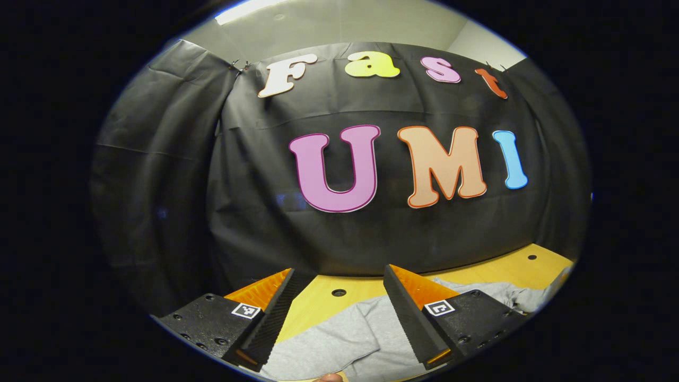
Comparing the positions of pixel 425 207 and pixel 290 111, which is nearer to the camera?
pixel 425 207

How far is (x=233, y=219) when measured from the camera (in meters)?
0.608

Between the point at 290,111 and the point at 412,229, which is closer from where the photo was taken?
the point at 412,229

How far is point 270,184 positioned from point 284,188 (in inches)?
2.36

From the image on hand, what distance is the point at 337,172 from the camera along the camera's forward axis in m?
0.582

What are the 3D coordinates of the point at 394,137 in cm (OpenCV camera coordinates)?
(19.2, -22.2, 53.5)

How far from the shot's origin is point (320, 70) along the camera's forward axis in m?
0.603

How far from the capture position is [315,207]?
0.602m

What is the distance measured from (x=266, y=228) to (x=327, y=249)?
0.870 feet

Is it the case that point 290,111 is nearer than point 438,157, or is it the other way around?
point 438,157

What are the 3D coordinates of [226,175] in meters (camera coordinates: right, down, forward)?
(-0.484, -0.087, 0.610)

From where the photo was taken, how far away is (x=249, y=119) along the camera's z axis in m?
0.628

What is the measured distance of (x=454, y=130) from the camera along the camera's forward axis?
18.77 inches

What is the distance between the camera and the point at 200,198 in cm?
53.4

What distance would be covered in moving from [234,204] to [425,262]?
31.86 inches

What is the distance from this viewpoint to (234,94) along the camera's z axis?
0.628 m

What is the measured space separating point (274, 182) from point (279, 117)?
31.8 cm
